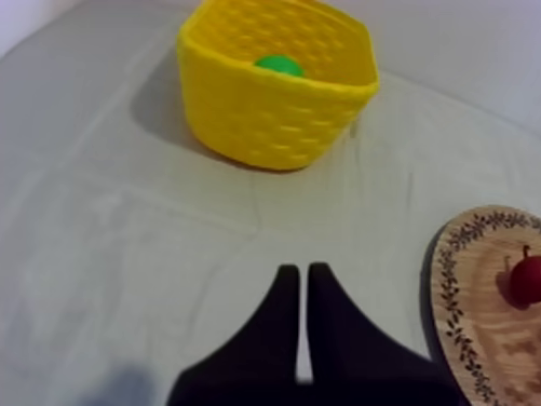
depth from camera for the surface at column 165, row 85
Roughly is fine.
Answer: 50 centimeters
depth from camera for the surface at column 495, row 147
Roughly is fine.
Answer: 59 centimeters
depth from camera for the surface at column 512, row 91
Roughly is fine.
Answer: 63 centimeters
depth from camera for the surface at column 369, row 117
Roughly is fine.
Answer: 56 centimeters
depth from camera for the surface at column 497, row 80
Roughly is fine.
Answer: 63 centimeters
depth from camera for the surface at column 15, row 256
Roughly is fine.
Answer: 29 centimeters
